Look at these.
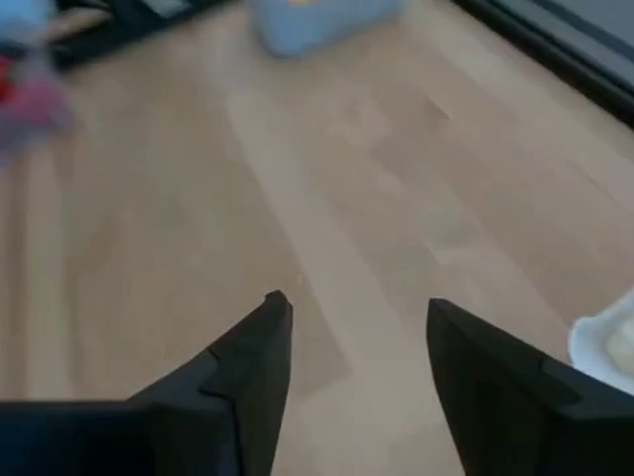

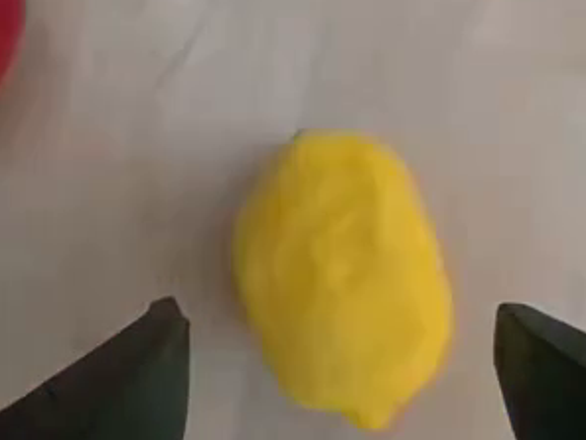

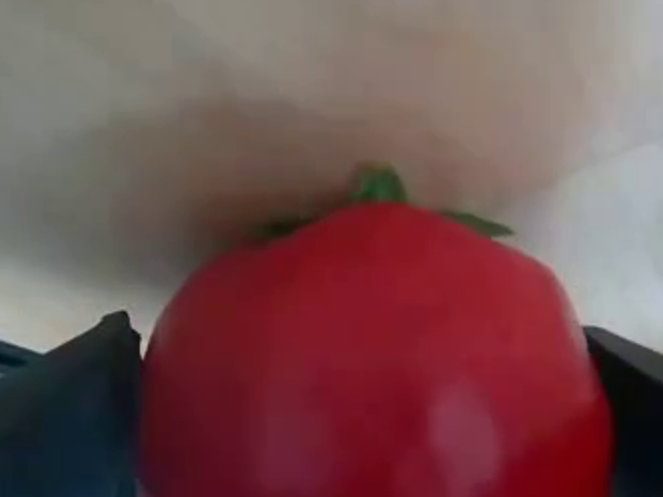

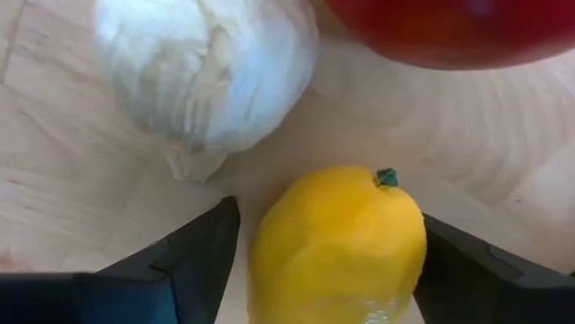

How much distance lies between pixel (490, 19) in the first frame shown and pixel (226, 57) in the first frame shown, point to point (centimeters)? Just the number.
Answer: 31.4
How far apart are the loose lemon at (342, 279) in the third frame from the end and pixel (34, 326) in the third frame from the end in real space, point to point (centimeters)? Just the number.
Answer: 8.4
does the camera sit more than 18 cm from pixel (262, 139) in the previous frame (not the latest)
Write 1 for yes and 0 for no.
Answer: 0
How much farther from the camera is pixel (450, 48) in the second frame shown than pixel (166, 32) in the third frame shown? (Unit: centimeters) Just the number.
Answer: 11.2
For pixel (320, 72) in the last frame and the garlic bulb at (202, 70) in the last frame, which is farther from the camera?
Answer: pixel (320, 72) in the last frame
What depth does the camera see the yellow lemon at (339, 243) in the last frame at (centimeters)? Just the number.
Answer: 7.0
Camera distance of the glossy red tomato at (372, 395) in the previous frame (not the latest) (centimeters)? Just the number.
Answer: 7.5
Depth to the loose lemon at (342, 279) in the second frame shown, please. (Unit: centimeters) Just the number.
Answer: 13.5
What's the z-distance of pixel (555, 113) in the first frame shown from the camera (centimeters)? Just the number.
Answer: 37.7
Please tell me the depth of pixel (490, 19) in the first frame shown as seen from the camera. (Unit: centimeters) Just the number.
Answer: 46.3
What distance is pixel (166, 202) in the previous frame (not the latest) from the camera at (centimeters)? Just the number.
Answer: 9.8
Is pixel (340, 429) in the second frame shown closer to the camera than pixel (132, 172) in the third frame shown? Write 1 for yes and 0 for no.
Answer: 0
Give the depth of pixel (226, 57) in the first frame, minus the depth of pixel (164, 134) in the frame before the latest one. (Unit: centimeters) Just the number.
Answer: 45.7
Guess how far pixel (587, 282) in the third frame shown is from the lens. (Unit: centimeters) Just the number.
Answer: 12.7
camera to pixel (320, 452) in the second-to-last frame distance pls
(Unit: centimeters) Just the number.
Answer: 7.4
